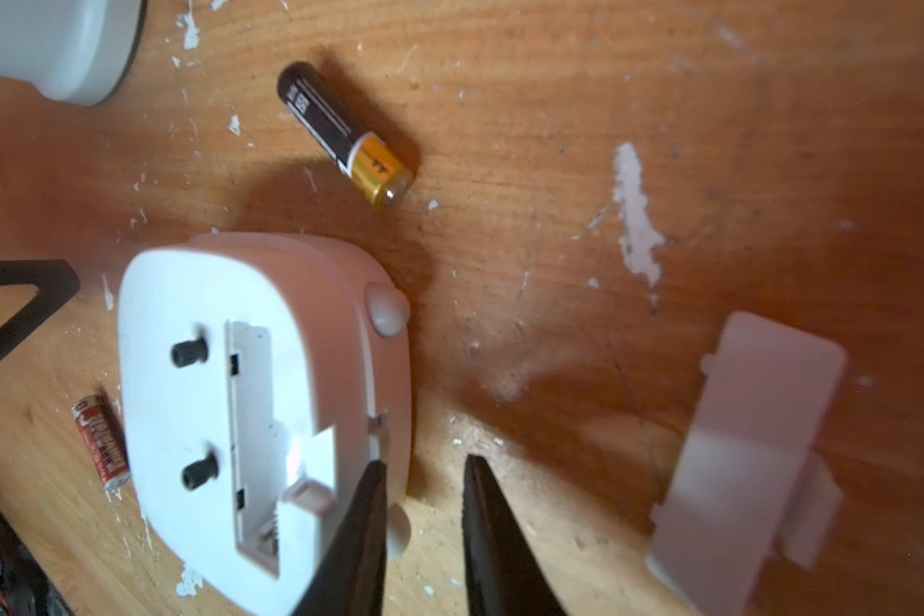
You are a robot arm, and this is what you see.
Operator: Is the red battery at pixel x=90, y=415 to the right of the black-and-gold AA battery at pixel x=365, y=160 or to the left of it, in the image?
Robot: left
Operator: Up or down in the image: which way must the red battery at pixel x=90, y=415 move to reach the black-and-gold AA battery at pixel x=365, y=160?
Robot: up
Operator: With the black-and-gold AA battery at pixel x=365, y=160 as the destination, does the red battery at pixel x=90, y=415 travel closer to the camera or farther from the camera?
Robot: closer
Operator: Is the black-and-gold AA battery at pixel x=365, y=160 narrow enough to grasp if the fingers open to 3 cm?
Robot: yes
